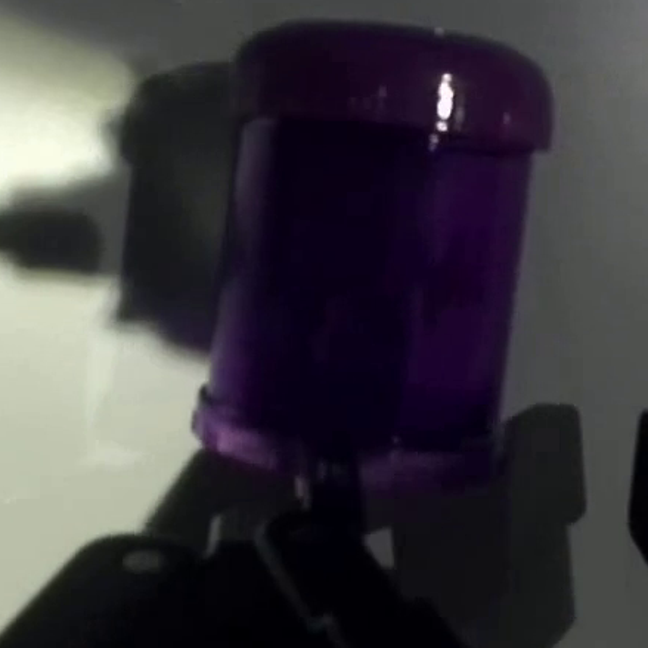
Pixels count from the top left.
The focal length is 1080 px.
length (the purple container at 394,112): 55 millimetres
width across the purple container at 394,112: 39 millimetres
